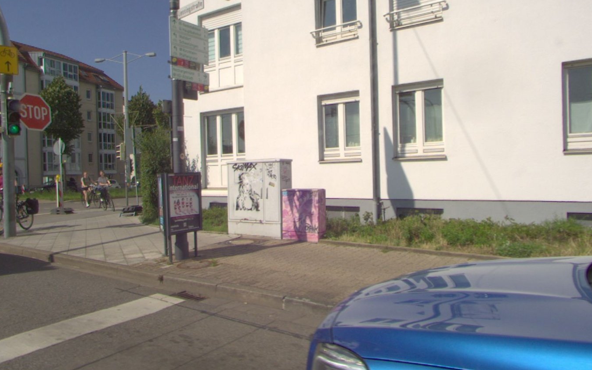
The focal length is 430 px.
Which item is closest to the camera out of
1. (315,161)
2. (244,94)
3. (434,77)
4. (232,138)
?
(434,77)

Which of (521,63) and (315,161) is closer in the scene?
(521,63)

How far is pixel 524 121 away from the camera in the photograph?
818 centimetres

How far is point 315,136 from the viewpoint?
10646 mm

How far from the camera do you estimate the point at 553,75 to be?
25.8 ft

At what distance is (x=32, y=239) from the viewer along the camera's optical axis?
9.08 m

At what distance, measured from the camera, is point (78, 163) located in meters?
54.8

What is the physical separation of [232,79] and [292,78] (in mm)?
2299

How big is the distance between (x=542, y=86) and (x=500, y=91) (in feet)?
2.30

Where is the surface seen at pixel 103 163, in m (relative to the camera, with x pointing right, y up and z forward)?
(-26.55, 2.83, 58.77)

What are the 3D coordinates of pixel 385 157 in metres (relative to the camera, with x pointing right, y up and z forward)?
(2.00, 0.60, 9.68)

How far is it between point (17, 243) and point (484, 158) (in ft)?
31.2

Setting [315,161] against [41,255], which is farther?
[315,161]

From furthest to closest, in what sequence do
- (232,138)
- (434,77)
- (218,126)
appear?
(232,138)
(218,126)
(434,77)

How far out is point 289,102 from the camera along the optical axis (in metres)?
11.0

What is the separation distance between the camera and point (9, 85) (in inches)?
1836

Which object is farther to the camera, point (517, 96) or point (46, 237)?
point (46, 237)

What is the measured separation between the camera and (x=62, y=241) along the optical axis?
888 centimetres

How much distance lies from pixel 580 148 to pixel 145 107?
44.3 m

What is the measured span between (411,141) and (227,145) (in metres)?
6.47

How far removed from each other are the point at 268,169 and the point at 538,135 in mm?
5070

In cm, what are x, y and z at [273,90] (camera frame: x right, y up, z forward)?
(-59, 239, 1124)

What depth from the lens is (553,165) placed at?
7958 millimetres
